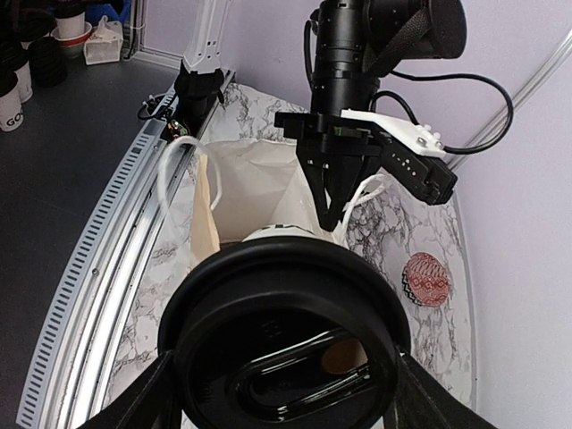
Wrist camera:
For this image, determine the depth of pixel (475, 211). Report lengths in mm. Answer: approx. 742 millimetres
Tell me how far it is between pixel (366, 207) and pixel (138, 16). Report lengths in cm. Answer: approx. 75.5 centimetres
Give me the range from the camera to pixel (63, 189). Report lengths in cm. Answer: approx. 46.9 centimetres
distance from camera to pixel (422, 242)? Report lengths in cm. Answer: approx. 67.8 centimetres
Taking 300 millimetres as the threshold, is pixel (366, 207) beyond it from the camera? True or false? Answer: true
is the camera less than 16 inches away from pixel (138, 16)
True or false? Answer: false
